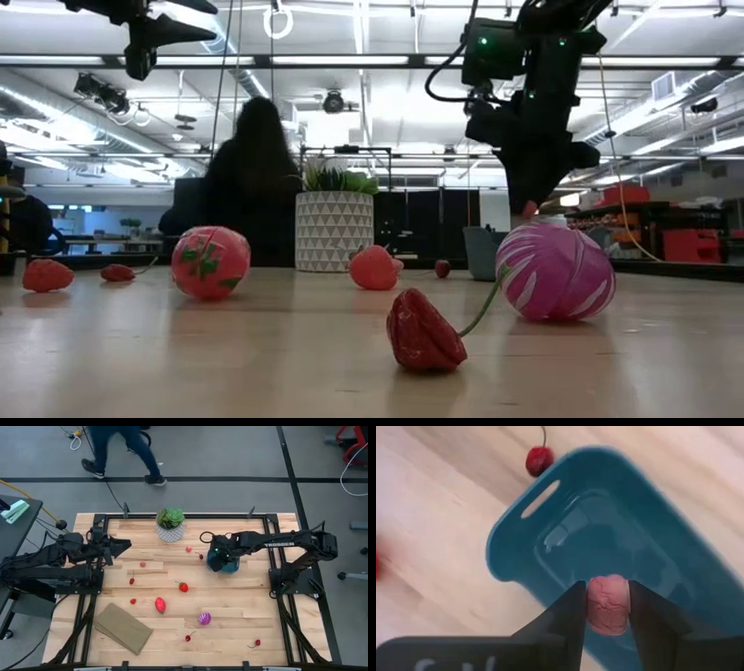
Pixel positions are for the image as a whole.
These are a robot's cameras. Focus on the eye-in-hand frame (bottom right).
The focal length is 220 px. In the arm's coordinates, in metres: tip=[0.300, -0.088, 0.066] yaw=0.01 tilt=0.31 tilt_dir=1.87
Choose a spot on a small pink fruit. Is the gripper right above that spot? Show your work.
Small pink fruit: at (607, 604)
Where the gripper would land: (610, 587)
Offset right in the picture ≈ -0.001 m
Offset up in the picture ≈ -0.004 m
Picture right, in the arm's axes = (cos(yaw), sin(yaw)) = (cos(0.01), sin(0.01)) = (1.000, 0.010)
Picture up, in the arm's axes = (-sin(yaw), cos(yaw)) = (-0.010, 1.000)
Move = offset right · picture right + offset up · picture up = -0.001 · (1.000, 0.010) + (-0.004) · (-0.010, 1.000) = (-0.001, -0.004) m
Goal = tip + move = (0.300, -0.088) + (-0.001, -0.004) = (0.299, -0.092) m
Length of the move = √((-0.001)² + (-0.004)²) = 0.004 m
Lined up (within 0.02 m)? 0.004 < 0.02, so yes
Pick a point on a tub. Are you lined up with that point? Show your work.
Tub: at (577, 521)
Where the gripper would land: (610, 587)
Offset right in the picture ≈ -0.027 m
Offset up in the picture ≈ 0.036 m
Picture right, in the arm's axes = (cos(yaw), sin(yaw)) = (cos(0.01), sin(0.01)) = (1.000, 0.010)
Picture up, in the arm's axes = (-sin(yaw), cos(yaw)) = (-0.010, 1.000)
Move = offset right · picture right + offset up · picture up = -0.027 · (1.000, 0.010) + 0.036 · (-0.010, 1.000) = (-0.027, 0.036) m
Goal = tip + move = (0.300, -0.088) + (-0.027, 0.036) = (0.273, -0.052) m
Length of the move = √((-0.027)² + 0.036²) = 0.045 m
Lined up (within 0.02 m)? 0.045 ≥ 0.02, so no
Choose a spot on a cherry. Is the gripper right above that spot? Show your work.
Cherry: at (539, 459)
Where the gripper would land: (610, 587)
Offset right in the picture ≈ -0.053 m
Offset up in the picture ≈ 0.083 m
Picture right, in the arm's axes = (cos(yaw), sin(yaw)) = (cos(0.01), sin(0.01)) = (1.000, 0.010)
Picture up, in the arm's axes = (-sin(yaw), cos(yaw)) = (-0.010, 1.000)
Move = offset right · picture right + offset up · picture up = -0.053 · (1.000, 0.010) + 0.083 · (-0.010, 1.000) = (-0.054, 0.082) m
Goal = tip + move = (0.300, -0.088) + (-0.054, 0.082) = (0.246, -0.006) m
Length of the move = √((-0.054)² + 0.082²) = 0.098 m
Lined up (within 0.02 m)? 0.098 ≥ 0.02, so no
